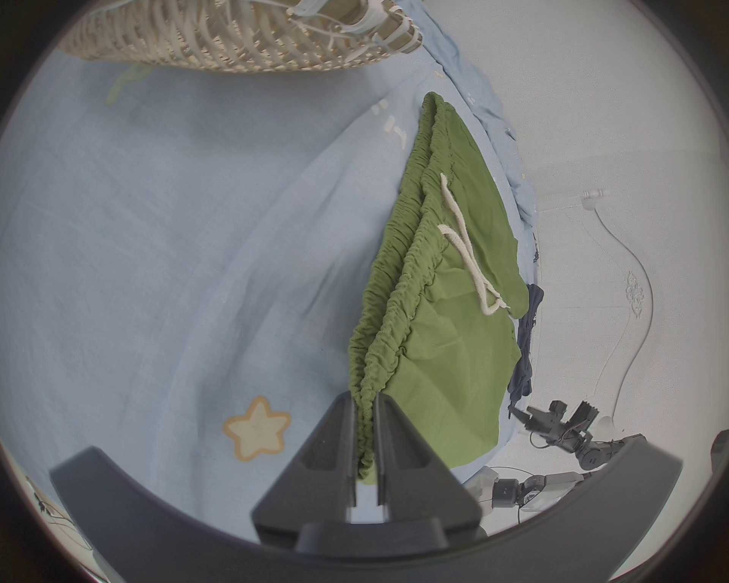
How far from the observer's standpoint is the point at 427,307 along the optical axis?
0.124 m

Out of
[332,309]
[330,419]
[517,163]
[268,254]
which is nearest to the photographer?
[330,419]

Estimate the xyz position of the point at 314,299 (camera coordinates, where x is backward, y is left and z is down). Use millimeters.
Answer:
(-103, 27, 4)

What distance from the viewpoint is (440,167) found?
156mm

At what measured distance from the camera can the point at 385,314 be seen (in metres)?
0.107

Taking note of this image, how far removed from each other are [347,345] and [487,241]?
0.693ft

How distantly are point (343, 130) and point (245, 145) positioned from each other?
71mm

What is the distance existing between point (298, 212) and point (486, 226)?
215 millimetres

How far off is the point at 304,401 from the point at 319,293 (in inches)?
2.39

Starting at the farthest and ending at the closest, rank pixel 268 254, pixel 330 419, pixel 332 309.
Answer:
pixel 332 309
pixel 268 254
pixel 330 419

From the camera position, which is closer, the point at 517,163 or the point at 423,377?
the point at 423,377

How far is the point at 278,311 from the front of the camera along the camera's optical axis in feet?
0.298

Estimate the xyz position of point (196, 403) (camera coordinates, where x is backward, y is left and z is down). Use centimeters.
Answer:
(-6.3, 7.5, 5.0)

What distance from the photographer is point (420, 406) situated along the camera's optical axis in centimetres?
11.2

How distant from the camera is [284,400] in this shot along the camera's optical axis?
0.090 metres

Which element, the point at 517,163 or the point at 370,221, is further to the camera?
the point at 517,163

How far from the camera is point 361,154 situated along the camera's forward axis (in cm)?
12.4

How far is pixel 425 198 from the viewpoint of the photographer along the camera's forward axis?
14.4 cm

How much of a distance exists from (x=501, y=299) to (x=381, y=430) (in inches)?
10.37

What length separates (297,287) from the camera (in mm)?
97

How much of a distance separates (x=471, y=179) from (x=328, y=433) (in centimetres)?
25.5

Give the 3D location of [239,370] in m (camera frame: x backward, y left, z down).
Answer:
(-0.078, 0.058, 0.036)

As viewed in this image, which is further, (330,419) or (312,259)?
(312,259)
